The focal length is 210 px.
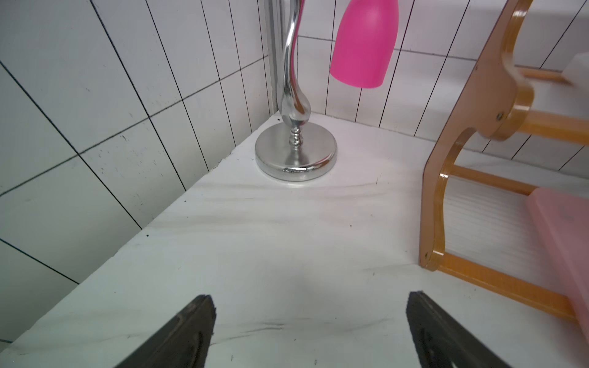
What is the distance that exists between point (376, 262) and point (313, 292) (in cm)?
8.0

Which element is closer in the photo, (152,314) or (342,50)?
(152,314)

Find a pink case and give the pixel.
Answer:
(567,229)

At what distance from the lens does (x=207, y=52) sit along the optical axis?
13.30 inches

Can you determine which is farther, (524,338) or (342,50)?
(342,50)

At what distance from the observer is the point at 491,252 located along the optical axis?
24.6 centimetres

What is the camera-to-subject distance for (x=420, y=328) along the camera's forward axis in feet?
0.285

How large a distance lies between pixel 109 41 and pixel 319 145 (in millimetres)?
291

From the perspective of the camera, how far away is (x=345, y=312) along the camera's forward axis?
20.3cm

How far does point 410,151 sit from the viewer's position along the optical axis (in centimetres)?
39.1

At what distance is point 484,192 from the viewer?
31.0 centimetres

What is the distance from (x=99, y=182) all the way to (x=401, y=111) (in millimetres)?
516

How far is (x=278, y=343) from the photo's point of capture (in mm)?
184

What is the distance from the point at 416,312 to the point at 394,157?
32.5 centimetres

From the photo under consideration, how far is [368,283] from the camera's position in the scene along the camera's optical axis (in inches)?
8.73

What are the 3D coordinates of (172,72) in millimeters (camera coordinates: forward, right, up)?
(298, -188, 152)

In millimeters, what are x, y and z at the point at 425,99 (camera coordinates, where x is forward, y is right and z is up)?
(407, 242, 158)

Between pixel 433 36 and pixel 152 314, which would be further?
pixel 433 36

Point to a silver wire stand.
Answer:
[295,153]

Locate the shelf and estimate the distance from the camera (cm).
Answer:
(430, 197), 27.2 cm
